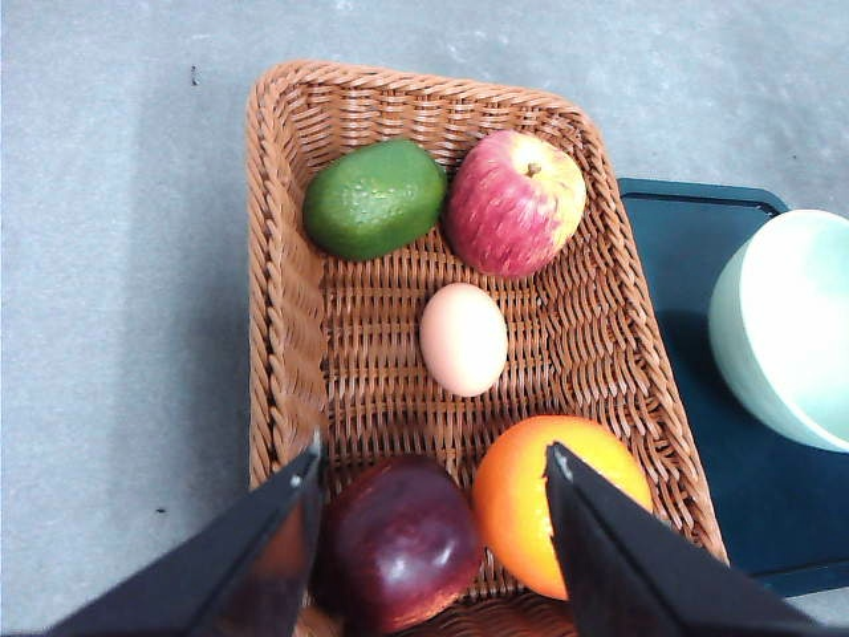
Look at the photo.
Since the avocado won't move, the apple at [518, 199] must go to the left in the image to meet it.
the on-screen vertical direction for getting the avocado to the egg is down
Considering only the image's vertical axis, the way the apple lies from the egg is up.
